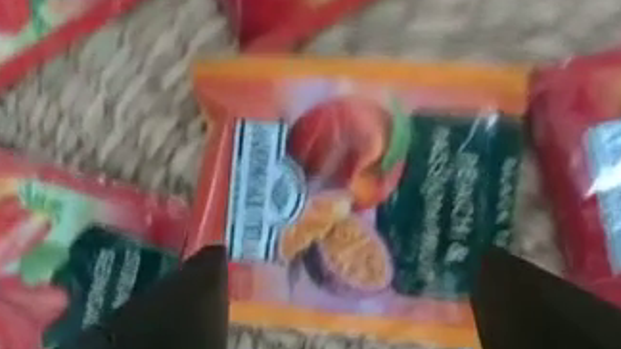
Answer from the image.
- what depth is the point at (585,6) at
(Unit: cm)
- It's about 14 centimeters away.
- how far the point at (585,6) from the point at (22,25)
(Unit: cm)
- They're about 13 centimeters apart.
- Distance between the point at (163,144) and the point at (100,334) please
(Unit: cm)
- Looks like 8 centimeters.
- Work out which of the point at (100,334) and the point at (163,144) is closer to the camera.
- The point at (100,334) is the nearer one.
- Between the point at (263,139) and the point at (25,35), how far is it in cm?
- It's about 7 centimeters.
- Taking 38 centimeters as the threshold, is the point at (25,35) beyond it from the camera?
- no
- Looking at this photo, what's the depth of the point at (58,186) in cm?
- Its depth is about 15 centimeters.
